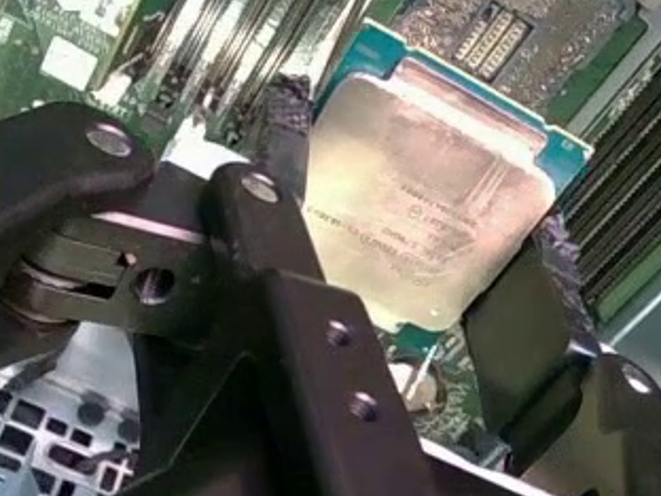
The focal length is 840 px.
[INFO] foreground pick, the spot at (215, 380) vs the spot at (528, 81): the spot at (215, 380)
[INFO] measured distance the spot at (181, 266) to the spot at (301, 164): 3cm
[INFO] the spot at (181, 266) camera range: 10cm
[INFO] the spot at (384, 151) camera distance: 14cm
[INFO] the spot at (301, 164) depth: 13cm
